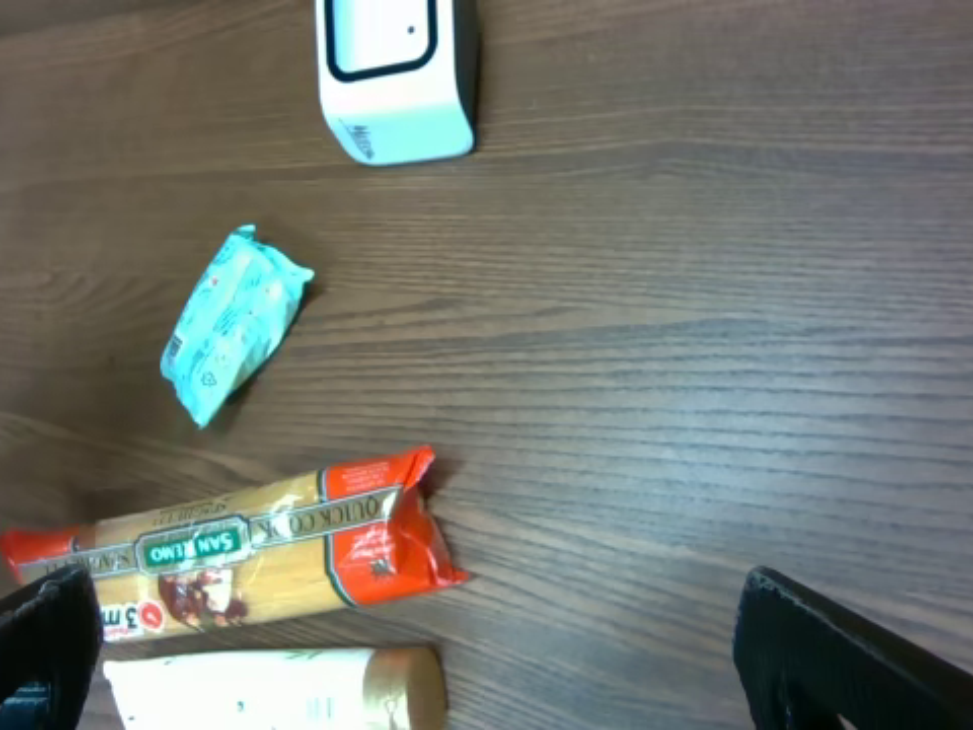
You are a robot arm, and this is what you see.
Hey, is the spaghetti packet near column 313, row 544 within 48 centimetres of your fingertips right now? True or false? True.
Tell me the sideways distance I'd have to cover to line up with the teal packet near column 242, row 307. (Unit: cm) Round it. Say it as you would aloud. Twelve centimetres to the left.
What's the z-distance of the teal packet near column 242, row 307 from the camera? (Unit: cm) Round it. Say it as you would aloud. Forty-four centimetres.
